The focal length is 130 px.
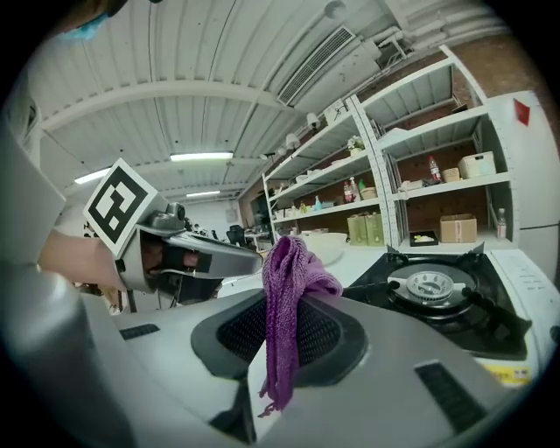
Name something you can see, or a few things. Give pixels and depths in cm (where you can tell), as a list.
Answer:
- cloth (289, 262): 9.5 cm
- stove (437, 297)

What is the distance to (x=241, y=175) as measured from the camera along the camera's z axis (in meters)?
4.608

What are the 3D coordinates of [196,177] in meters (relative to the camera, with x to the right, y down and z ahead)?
(-2.686, -1.546, 3.713)

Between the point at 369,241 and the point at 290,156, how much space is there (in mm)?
1468

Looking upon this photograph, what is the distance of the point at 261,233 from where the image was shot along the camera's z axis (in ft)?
12.031

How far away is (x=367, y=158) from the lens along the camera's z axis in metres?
1.044

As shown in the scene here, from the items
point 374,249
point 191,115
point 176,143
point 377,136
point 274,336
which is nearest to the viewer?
point 274,336

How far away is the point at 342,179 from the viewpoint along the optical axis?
1.801m

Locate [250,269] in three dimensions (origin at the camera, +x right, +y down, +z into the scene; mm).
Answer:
(-34, 50, 146)

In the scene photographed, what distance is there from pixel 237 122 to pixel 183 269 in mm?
2823

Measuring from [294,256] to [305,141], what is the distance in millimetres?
2787

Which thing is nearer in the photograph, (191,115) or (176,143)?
(191,115)

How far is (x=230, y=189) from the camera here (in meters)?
5.019

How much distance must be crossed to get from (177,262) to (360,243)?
1.384 m

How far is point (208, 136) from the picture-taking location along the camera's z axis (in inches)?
85.71

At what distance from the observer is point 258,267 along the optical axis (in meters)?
0.153

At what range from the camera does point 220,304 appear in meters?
0.071

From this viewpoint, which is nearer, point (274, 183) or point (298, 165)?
point (298, 165)
